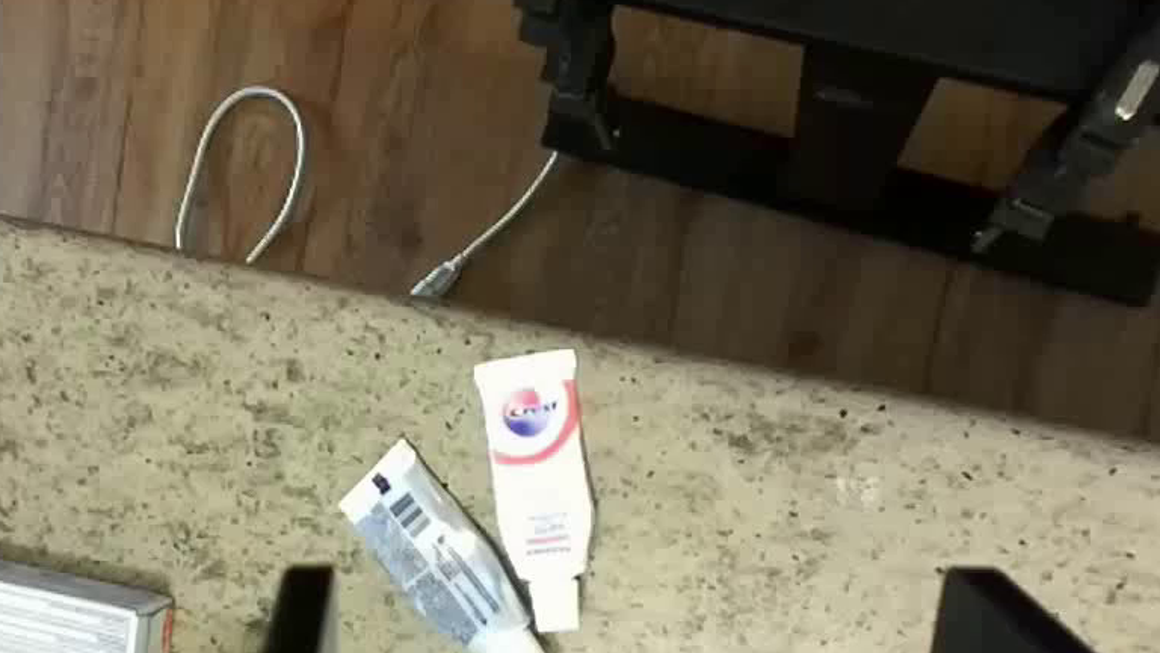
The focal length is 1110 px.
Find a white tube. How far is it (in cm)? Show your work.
Pixel: (437, 557)
Edges: (416, 604), (488, 547)
Size in pixels = √((488 - 416)² + (604 - 547)²) = 92 px
Actual size ≈ 3.5 cm
Depth = focal length · actual size / size in pixels = 1110 · 3.5 / 92 = 42.2 cm
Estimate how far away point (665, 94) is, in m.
1.189
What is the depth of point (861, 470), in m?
0.380
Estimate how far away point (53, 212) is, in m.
1.404
